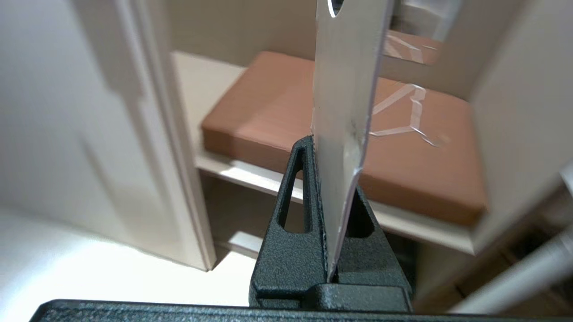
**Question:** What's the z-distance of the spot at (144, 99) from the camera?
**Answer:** 48.5 centimetres

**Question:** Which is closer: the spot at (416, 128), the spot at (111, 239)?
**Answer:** the spot at (416, 128)

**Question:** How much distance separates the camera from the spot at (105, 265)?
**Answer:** 96.4 centimetres

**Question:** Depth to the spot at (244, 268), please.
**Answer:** 99.1 centimetres

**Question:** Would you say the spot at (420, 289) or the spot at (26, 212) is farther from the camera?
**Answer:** the spot at (26, 212)

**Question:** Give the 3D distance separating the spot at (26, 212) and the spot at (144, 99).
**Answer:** 98.2 centimetres

